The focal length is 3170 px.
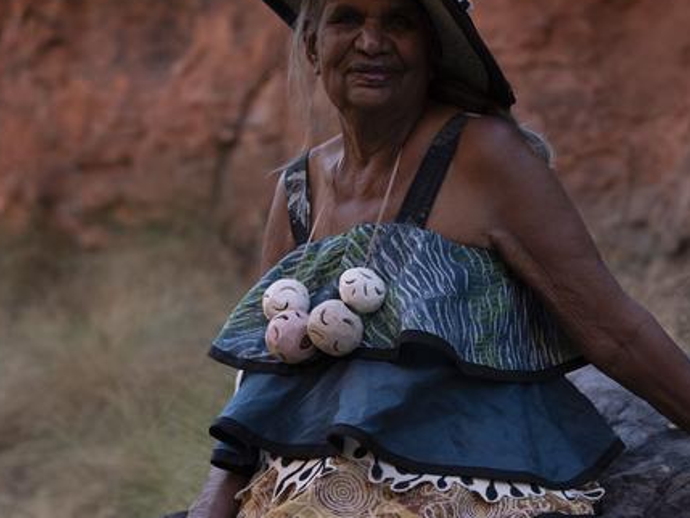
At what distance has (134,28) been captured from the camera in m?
17.5

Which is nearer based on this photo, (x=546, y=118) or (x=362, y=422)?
(x=362, y=422)

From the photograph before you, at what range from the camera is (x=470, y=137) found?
598 centimetres

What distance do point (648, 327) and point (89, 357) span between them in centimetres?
930

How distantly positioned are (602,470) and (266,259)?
111 cm

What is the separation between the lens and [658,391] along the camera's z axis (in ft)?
18.8

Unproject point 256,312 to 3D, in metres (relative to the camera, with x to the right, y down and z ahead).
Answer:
(-0.17, 0.11, 6.19)

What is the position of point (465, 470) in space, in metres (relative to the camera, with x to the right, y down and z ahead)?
(0.21, 0.37, 5.53)

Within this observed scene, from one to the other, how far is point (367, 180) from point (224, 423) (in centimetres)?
64

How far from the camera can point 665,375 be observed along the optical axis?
5.71m

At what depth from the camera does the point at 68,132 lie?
17620 mm

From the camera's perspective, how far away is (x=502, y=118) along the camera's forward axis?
242 inches

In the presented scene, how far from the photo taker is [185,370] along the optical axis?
43.7ft

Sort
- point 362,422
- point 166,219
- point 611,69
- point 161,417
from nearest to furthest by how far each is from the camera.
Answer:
1. point 362,422
2. point 161,417
3. point 611,69
4. point 166,219

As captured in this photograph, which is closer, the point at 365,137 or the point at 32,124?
the point at 365,137

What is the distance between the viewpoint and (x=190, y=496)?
10498mm

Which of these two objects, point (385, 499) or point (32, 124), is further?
point (32, 124)

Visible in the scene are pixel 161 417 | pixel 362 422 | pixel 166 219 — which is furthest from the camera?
pixel 166 219

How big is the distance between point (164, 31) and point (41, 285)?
64.8 inches

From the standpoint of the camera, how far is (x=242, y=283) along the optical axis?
667 inches

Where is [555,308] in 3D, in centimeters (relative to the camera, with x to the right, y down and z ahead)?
(39, 9, 587)

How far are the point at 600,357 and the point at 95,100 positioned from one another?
1188 centimetres

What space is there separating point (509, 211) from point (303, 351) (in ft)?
1.56
